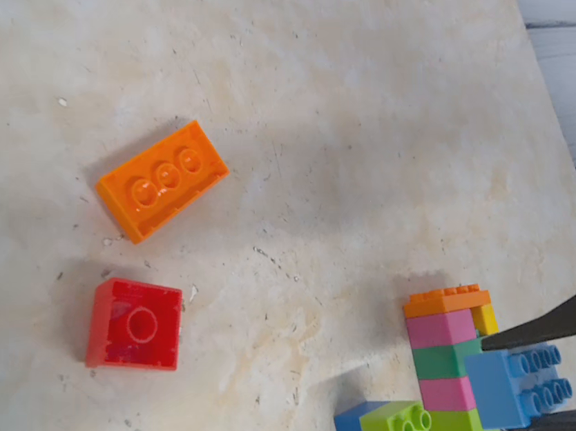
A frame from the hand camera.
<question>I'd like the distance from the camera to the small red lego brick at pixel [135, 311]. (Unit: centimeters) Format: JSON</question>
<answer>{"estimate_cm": 18.4}</answer>
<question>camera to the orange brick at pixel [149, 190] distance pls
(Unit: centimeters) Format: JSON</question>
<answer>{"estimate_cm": 21.3}</answer>
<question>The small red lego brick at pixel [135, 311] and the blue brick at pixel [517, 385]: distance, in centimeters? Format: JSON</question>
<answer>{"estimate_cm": 16.8}</answer>
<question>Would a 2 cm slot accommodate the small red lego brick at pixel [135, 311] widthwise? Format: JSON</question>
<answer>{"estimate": false}</answer>
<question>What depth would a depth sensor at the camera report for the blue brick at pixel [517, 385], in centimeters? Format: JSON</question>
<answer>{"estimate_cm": 20.4}</answer>
